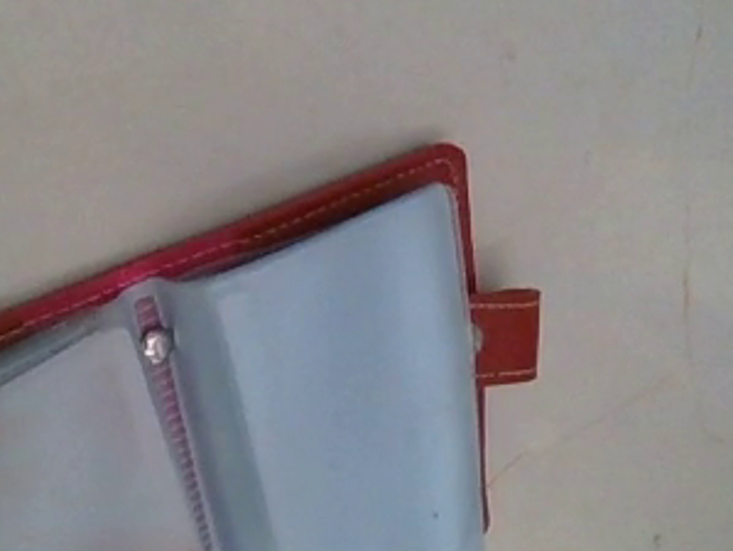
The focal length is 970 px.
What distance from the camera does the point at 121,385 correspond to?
0.158m

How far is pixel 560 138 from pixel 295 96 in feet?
0.268

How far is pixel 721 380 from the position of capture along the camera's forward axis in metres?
0.322

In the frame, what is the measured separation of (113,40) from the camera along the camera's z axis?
0.507 feet

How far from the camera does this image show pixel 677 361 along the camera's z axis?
0.984 ft

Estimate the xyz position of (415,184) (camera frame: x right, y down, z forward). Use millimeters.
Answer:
(10, -19, 205)

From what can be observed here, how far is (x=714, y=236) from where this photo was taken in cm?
29.7

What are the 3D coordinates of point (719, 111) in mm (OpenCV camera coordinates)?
(99, -46, 282)

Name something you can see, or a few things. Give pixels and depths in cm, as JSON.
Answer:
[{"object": "card holder", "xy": [89, 488], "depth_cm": 15.8}]

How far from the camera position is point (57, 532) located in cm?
15.6

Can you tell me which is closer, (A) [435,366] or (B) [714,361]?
(A) [435,366]

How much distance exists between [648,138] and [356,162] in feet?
0.336

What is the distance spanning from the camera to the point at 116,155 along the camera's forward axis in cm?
15.9

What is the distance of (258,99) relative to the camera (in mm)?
176

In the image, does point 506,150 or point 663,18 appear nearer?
point 506,150

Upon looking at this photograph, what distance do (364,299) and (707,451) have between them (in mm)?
189

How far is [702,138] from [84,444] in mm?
199

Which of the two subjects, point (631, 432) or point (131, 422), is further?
point (631, 432)
